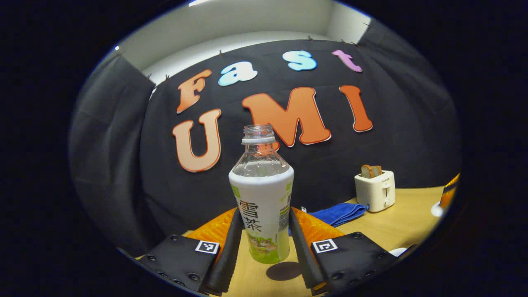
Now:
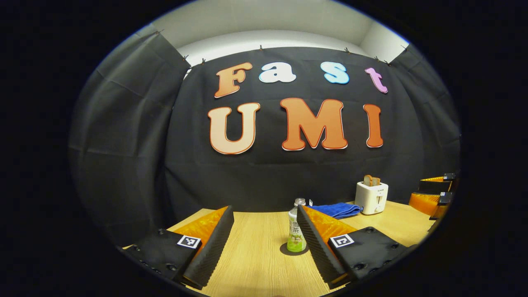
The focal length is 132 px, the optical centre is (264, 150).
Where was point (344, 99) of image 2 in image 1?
[315, 85]
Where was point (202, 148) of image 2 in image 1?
[173, 169]
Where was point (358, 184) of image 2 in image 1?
[355, 177]
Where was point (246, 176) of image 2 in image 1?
[222, 192]
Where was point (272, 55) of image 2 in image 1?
[231, 57]
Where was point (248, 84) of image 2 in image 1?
[208, 91]
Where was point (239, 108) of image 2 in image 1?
[200, 119]
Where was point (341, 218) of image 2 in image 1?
[343, 223]
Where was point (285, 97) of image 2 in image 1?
[247, 96]
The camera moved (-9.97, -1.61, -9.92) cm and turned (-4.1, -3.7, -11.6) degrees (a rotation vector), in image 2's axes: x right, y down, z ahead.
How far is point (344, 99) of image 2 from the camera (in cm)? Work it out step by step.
Same point in image 1: (315, 85)
Lens distortion: too large to triangulate
Depth by eye ~ 63.7 cm
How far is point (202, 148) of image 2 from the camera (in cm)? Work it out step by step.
Same point in image 1: (173, 169)
Lens distortion: too large to triangulate
Depth by eye ~ 71.6 cm
